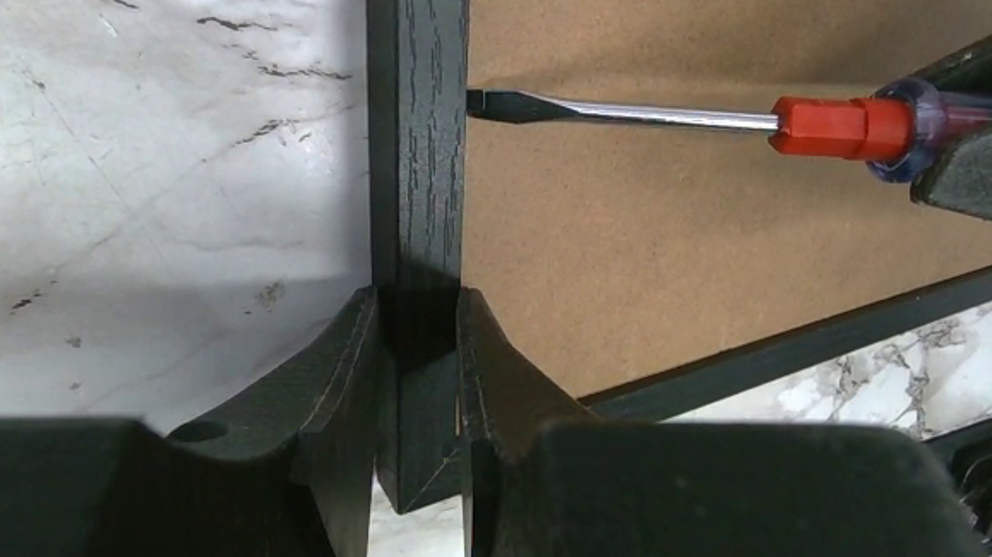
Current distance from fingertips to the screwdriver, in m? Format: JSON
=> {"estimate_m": 0.101}
